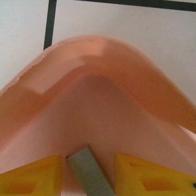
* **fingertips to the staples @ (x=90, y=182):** 0.01 m
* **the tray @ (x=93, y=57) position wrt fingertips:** 0.00 m to the right, then 0.04 m up, then 0.03 m forward
